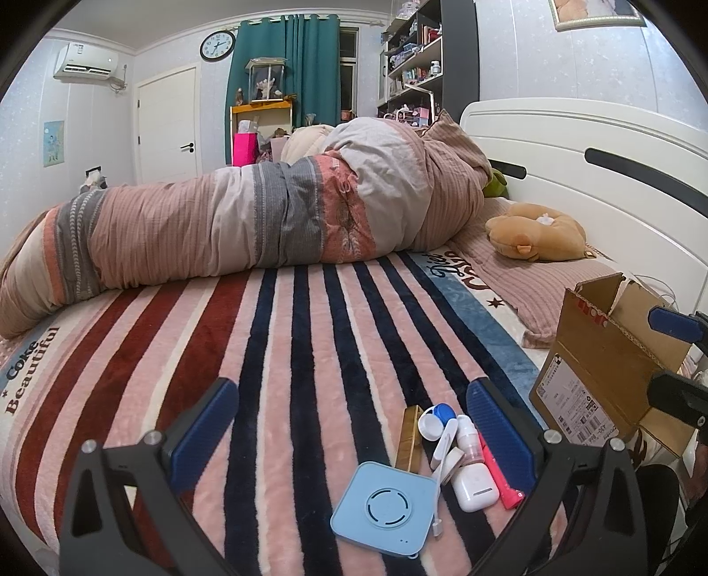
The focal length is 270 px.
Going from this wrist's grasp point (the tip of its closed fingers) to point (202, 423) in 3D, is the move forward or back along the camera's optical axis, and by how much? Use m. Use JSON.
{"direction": "back", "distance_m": 0.054}

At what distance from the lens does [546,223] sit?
0.565 m

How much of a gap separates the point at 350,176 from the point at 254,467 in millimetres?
567

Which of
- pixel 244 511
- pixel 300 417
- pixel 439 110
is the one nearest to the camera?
pixel 244 511

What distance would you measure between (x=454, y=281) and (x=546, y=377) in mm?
355

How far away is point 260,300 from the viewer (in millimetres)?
507

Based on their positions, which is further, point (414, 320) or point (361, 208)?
point (361, 208)

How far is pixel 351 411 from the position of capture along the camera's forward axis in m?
0.297

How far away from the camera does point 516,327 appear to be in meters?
0.432

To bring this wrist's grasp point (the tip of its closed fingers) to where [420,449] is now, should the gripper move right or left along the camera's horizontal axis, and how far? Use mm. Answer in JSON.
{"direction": "right", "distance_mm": 70}

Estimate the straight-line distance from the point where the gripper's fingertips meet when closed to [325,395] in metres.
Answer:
0.206

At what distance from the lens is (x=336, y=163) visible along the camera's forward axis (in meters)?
0.582

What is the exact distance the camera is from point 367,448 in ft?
0.838

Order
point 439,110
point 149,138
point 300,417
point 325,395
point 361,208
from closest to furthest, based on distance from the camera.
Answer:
point 300,417, point 325,395, point 361,208, point 439,110, point 149,138

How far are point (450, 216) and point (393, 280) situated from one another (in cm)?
23.6

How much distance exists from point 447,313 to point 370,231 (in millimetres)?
258

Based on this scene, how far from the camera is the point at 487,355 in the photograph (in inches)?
14.96

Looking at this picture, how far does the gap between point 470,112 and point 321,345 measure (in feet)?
4.796

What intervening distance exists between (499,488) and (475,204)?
644 mm

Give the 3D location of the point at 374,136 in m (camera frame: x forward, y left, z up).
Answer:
(0.544, -0.049, 0.377)

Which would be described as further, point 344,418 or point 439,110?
point 439,110

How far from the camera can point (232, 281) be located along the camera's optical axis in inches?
22.26

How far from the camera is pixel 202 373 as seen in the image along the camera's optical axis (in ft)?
1.079

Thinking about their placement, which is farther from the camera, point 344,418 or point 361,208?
point 361,208

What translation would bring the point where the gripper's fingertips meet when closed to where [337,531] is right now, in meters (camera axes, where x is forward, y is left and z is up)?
(0.029, 0.013, -0.153)

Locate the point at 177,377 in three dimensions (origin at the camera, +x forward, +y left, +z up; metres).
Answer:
(0.313, 0.248, -0.109)

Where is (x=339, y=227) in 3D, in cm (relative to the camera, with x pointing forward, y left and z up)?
(59.7, 3.1, 16.2)
